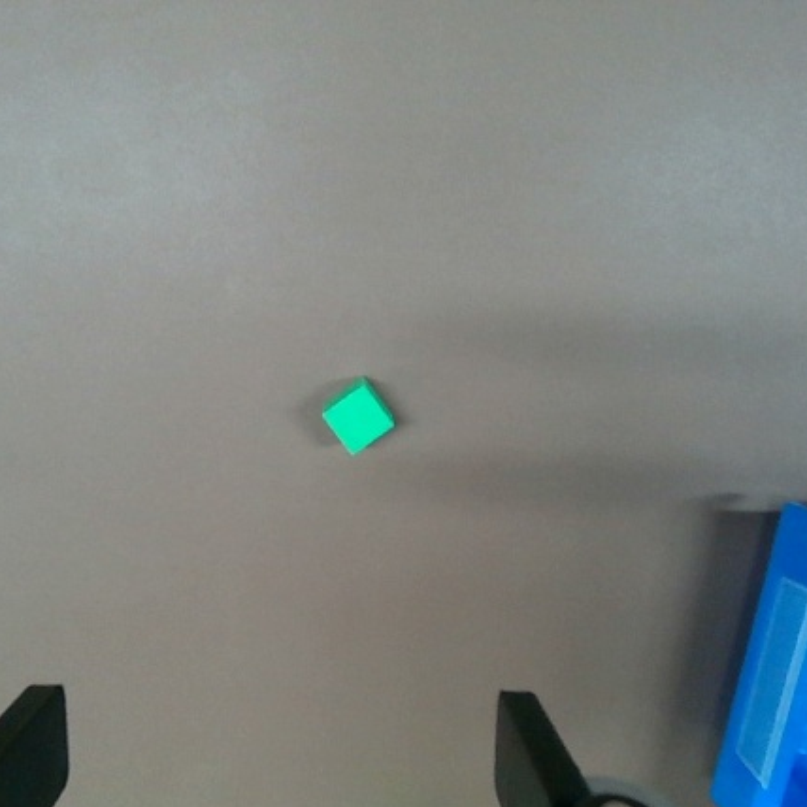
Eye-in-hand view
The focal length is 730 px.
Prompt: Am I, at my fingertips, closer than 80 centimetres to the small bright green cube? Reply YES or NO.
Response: YES

